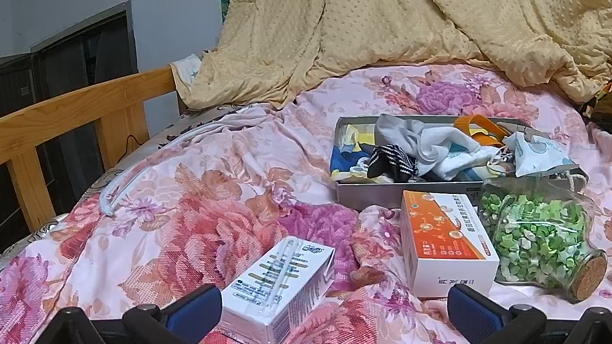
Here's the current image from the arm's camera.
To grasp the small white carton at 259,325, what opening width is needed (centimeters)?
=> 6 centimeters.
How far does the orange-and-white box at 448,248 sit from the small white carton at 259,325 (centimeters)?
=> 18 centimeters.
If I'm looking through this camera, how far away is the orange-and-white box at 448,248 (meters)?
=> 0.31 meters.
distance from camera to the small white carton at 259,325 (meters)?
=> 0.23 meters.
